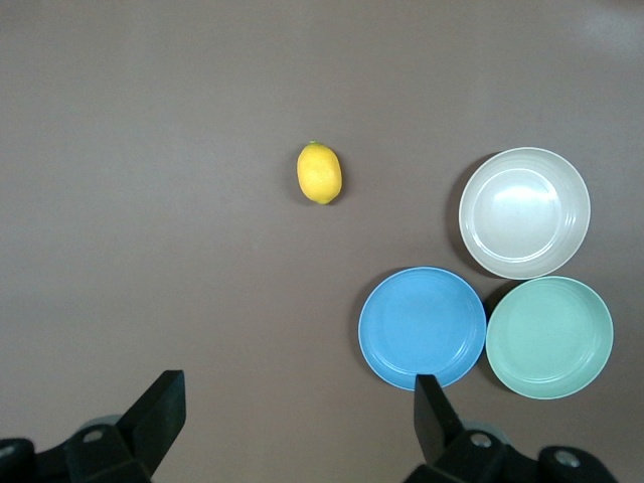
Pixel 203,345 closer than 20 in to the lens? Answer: no
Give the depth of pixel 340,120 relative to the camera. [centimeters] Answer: 59.2
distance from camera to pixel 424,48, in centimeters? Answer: 58.1
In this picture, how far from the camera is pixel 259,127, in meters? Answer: 0.594
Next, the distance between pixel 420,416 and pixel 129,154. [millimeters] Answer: 603
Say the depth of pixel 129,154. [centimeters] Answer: 59.9
